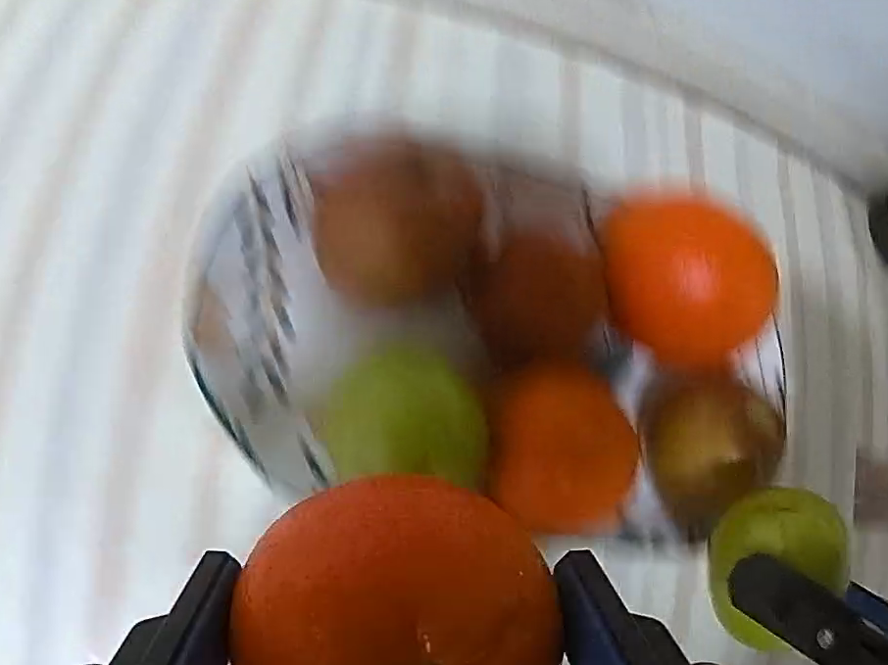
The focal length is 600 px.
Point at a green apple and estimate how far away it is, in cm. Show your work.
Location: (398, 413)
Endpoints: (325, 408), (485, 418)
Apparent span = sqrt((485 - 325)**2 + (418 - 408)**2) = 160 px
True span ~ 5.2 cm
Distance = focal length * true span / apparent span = 600 * 5.2 / 160 = 19.5 cm
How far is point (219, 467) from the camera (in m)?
0.229
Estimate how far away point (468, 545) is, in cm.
9.7
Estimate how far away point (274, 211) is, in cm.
22.8
